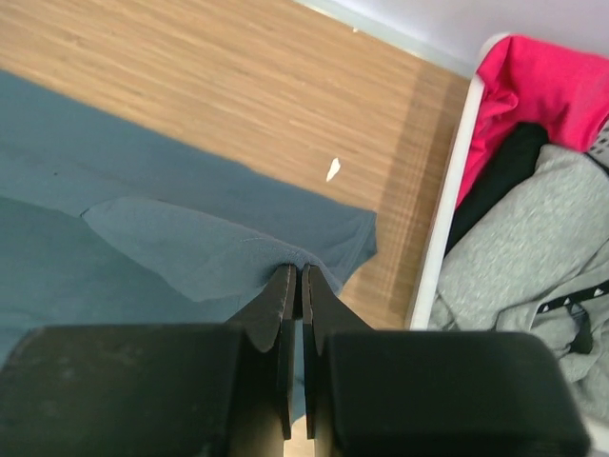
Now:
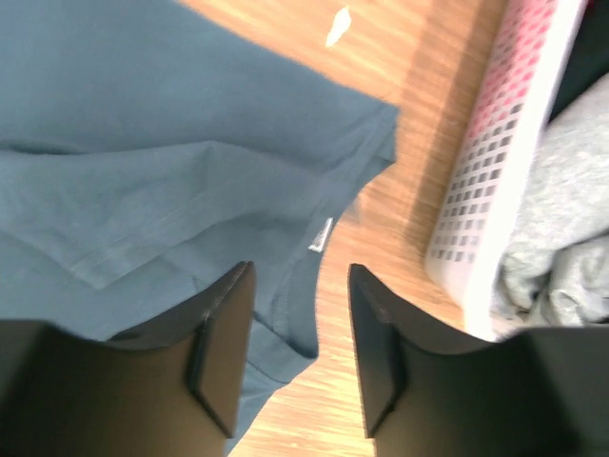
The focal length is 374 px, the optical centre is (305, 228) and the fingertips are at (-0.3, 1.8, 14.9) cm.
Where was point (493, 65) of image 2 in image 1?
[441, 185]
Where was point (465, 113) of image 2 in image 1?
[428, 217]
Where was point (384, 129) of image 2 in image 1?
[368, 230]
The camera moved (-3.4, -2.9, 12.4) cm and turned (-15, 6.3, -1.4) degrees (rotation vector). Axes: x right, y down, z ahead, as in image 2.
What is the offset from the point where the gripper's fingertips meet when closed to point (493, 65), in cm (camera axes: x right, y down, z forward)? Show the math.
Same point in image 1: (441, 185)
Lens distortion: small
Corrected for the turn = (441, 185) rotated by (15, -6.3, 1.4) degrees = (405, 87)
Parallax in x = 405 - 493 = -88 px
Pixels from centre = 405 - 305 = 100 px
Depth = (focal length × move right - pixels from centre × move ahead) / parallax = (374 × (-3.4) - 100 × 12.4) / (-88) = (-1271.6 - 1240) / (-88) = -2511.6 / (-88) = 28.5 cm
Right of the camera ≈ 14.5 cm
Down from the camera ≈ -12.6 cm
From the fingertips = (right, down, depth) - fingertips = (14.5, -12.6, 28.5) - (-0.3, 1.8, 14.9) = (14.8, -14.4, 13.6) cm
Between the fingers? no
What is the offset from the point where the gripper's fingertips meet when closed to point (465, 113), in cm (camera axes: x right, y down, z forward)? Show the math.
Same point in image 1: (428, 217)
Lens distortion: small
Corrected for the turn = (428, 217) rotated by (15, -6.3, 1.4) degrees = (389, 120)
Parallax in x = 389 - 465 = -76 px
Pixels from centre = 389 - 305 = 84 px
Depth = (focal length × move right - pixels from centre × move ahead) / parallax = (374 × (-3.4) - 84 × 12.4) / (-76) = (-1271.6 - 1041.6) / (-76) = -2313.2 / (-76) = 30.4 cm
Right of the camera = (x - centre x) × depth / focal length = (465 - 305) × 30.4 / 374 = 13.0 cm
Down from the camera = (y - centre y) × depth / focal length = (113 - 228) × 30.4 / 374 = -9.3 cm
From the fingertips = (right, down, depth) - fingertips = (13.0, -9.3, 30.4) - (-0.3, 1.8, 14.9) = (13.3, -11.1, 15.5) cm
Between the fingers? no
